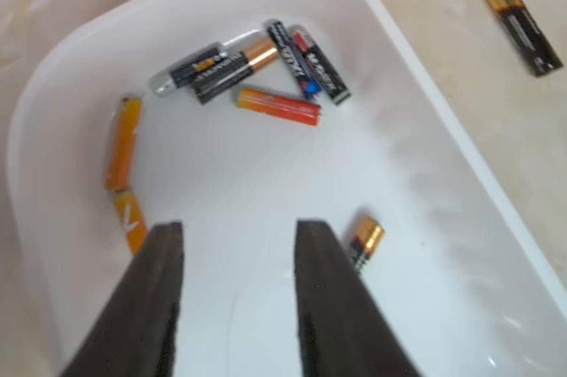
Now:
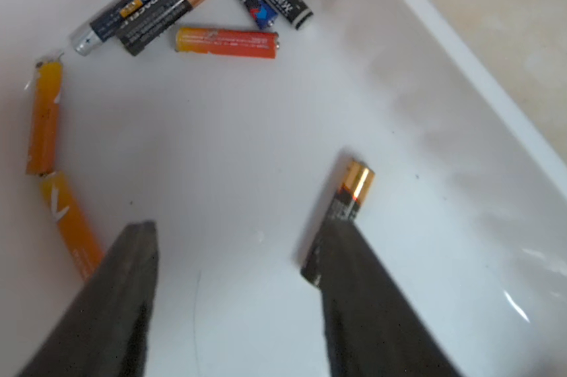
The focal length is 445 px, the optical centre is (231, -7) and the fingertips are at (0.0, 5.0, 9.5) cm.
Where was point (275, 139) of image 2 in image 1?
[309, 191]
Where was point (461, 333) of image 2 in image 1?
[447, 376]
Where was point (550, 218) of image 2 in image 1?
[528, 292]
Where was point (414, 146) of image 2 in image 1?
[423, 218]
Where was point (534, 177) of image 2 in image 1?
[518, 257]
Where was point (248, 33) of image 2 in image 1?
[297, 102]
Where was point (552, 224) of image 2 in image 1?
[528, 300]
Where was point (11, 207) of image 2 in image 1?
[91, 215]
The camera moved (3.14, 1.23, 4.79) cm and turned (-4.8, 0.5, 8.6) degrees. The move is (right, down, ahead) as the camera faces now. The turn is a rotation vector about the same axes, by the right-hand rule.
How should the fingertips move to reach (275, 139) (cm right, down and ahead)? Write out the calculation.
Match in image 1: (309, 191)
Lens distortion: small
Corrected for the turn = (309, 191) rotated by (4.8, -0.5, -8.6) degrees = (328, 135)
Parallax in x = 328 - 275 = 53 px
Pixels from centre = 328 - 231 = 97 px
Depth = (focal length * move right - pixels from centre * move ahead) / parallax = (445 * 3.14 - 97 * 4.79) / 53 = (1397.3 - 464.63) / 53 = 932.67 / 53 = 17.6 cm
Right of the camera ~ 1.8 cm
Down from the camera ~ 5.4 cm
Offset = (right, down, depth) - fingertips = (1.8, 5.4, 17.6) - (0.0, 5.0, 9.5) = (1.8, 0.4, 8.1) cm
Between the fingers? no
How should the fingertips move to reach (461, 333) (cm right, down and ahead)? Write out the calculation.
Match in image 1: (447, 376)
Lens distortion: small, but non-square pixels can throw off triangulation
Estimated depth ~ 15.6 cm
Right of the camera ~ 8.1 cm
Down from the camera ~ 11.2 cm
Offset = (right, down, depth) - fingertips = (8.1, 11.2, 15.6) - (0.0, 5.0, 9.5) = (8.1, 6.2, 6.1) cm
Between the fingers? no
